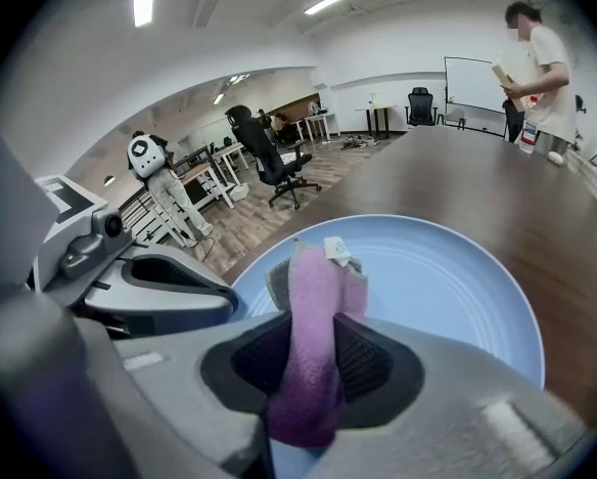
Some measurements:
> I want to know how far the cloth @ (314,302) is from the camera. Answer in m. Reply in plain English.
Along the camera's viewing axis, the cloth @ (314,302) is 0.092 meters out.
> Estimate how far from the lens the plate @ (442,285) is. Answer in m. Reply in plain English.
The depth of the plate @ (442,285) is 0.100 meters.
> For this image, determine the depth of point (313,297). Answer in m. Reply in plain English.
The scene depth at point (313,297) is 0.094 meters.
